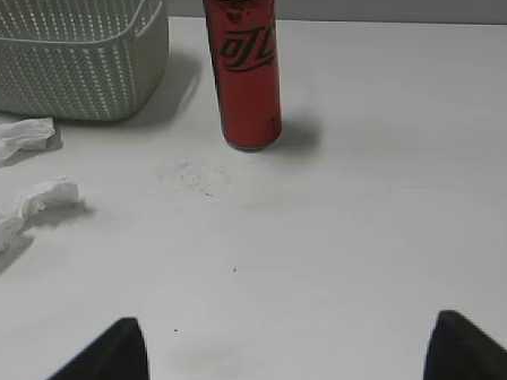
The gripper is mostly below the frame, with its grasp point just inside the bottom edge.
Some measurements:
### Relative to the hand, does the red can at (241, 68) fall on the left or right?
Left, no doubt.

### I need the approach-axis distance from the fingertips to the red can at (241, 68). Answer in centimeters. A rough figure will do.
It's 38cm.

